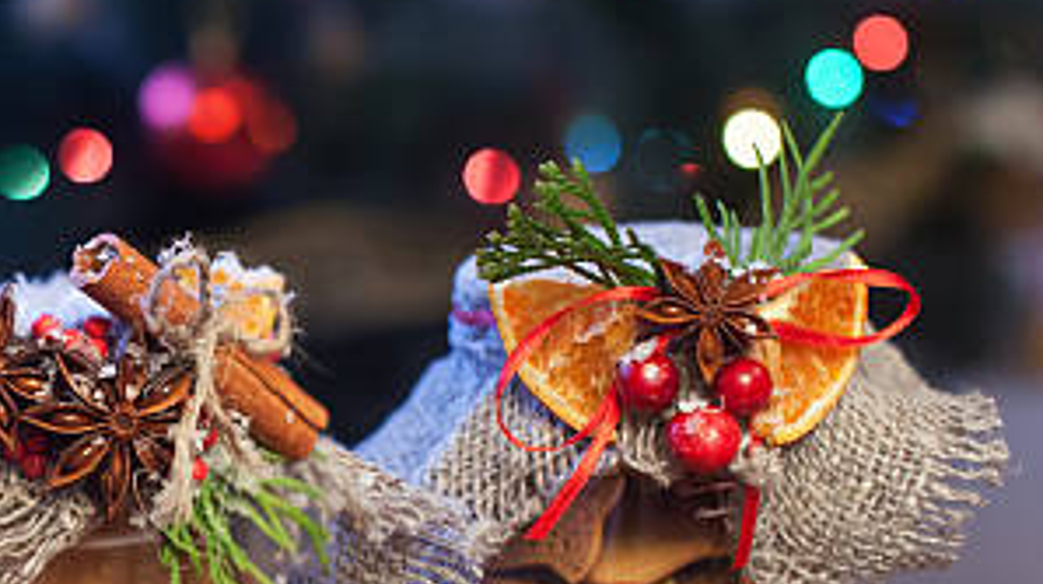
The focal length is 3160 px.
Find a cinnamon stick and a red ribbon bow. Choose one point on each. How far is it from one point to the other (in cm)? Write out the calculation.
Cinnamon stick: pixel (232, 365), depth ≈ 60.6 cm
Red ribbon bow: pixel (614, 410), depth ≈ 64.0 cm
Gap across the image ≈ 7.9 cm
Depth gap = 64.0 - 60.6 = 3.4 cm
Straight-line distance = sqrt(gap across the image^2 + depth gap^2) = sqrt(7.9^2 + 3.4^2) = 8.6 cm
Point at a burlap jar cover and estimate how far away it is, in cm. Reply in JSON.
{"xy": [54, 568], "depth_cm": 59.9}
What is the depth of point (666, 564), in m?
0.648
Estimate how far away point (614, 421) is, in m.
0.640
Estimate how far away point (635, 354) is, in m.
0.641
